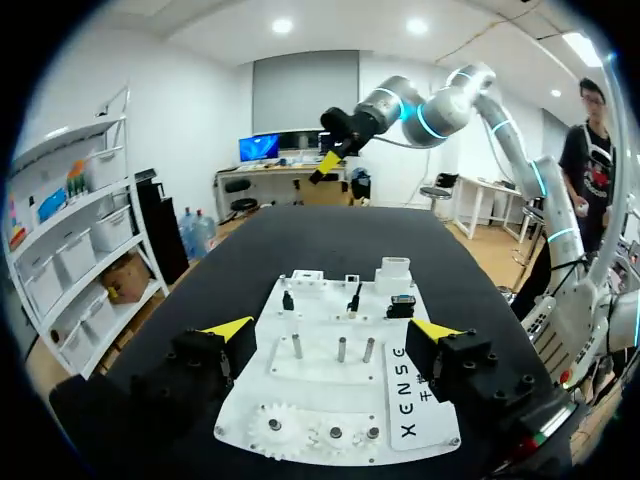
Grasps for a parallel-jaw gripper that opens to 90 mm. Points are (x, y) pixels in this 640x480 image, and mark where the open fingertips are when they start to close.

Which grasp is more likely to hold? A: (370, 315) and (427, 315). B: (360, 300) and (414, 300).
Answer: A

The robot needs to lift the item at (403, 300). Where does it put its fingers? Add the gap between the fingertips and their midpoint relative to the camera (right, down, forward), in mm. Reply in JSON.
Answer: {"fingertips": [[373, 314], [425, 314]], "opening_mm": 79, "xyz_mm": [100, 100, 277]}

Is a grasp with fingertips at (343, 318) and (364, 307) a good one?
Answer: Yes

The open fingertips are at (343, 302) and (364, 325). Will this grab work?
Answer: Yes

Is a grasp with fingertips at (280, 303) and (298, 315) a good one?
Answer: Yes

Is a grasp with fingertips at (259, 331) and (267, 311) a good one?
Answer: No

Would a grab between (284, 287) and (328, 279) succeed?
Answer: Yes

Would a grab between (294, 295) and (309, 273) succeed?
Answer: Yes

